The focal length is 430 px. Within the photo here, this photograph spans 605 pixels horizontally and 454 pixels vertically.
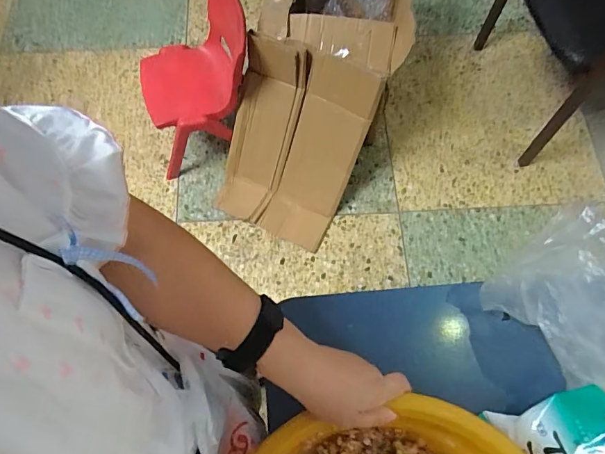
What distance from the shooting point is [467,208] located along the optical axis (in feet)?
4.700

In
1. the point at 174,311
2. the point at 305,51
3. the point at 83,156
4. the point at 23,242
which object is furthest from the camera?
the point at 305,51

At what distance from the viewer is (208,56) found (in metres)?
1.312

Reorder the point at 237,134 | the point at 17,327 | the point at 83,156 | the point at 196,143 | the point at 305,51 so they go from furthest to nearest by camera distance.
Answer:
the point at 196,143 > the point at 237,134 > the point at 305,51 > the point at 83,156 > the point at 17,327

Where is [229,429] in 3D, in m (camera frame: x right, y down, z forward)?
(-0.075, 0.208, 0.450)

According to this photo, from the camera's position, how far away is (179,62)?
131.8 cm

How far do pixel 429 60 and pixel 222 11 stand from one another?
84.4cm

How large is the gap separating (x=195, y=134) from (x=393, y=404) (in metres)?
1.241

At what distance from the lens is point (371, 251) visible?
54.46 inches

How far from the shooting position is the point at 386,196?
144.8 cm

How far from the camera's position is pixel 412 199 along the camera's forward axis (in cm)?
144.5

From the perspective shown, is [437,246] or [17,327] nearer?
[17,327]

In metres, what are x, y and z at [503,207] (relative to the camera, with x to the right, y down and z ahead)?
(0.665, -0.065, 1.423)

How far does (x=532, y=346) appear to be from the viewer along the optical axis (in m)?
0.581

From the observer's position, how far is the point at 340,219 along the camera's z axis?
4.610ft

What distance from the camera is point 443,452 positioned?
49.6 cm

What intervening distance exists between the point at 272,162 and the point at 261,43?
36.9 cm

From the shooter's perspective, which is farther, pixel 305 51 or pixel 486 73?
pixel 486 73

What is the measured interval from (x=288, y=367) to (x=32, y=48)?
5.608 feet

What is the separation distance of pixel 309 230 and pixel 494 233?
0.595 metres

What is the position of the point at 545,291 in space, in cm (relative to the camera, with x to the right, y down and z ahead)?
(26.7, 7.1, 47.5)

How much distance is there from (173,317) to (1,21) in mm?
1832

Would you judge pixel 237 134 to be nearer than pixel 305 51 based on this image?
No
